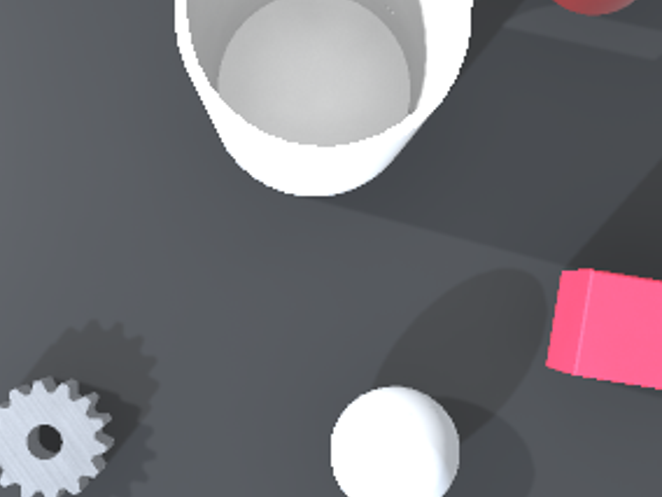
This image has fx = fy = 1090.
How far does the ball seen at (395,451) lie from the point of view of this shot in cm?
=> 33.7 centimetres.
How far away from the viewer does the mug seen at (329,15) sit in cm?
=> 38.0 centimetres.
What's the distance to the gear seen at (29,451) from the camera position in cm?
=> 35.9 centimetres.
